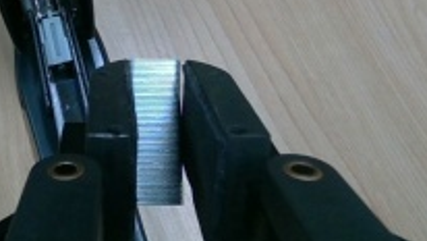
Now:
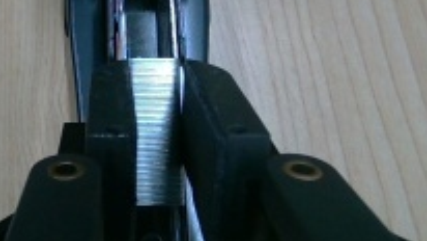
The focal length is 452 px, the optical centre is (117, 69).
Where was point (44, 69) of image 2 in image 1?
[12, 134]
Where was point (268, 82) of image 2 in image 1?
hidden
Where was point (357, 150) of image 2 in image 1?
hidden
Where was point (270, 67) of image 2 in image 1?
hidden
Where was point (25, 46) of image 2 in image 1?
out of view
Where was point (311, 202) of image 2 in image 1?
on the gripper
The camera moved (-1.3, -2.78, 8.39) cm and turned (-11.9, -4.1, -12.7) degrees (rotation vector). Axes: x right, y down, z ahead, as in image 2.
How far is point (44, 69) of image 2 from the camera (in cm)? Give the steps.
Same point in image 1: (12, 134)
Lens distortion: small
Corrected for the turn = (12, 134) rotated by (11.9, 4.1, 12.7) degrees = (45, 19)
Disparity in y = 19 - 69 = -50 px
Pixels from centre = 19 - 69 = -50 px
Depth = (focal length · move down - pixels from centre · move ahead) / disparity = (452 · (-2.78) - (-50) · 8.39) / (-50) = (-1256.56 - (-419.5)) / (-50) = -837.06 / (-50) = 16.7 cm
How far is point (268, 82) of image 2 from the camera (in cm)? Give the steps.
Same point in image 1: hidden, so can't triangulate
Estimated depth ≈ 16.7 cm
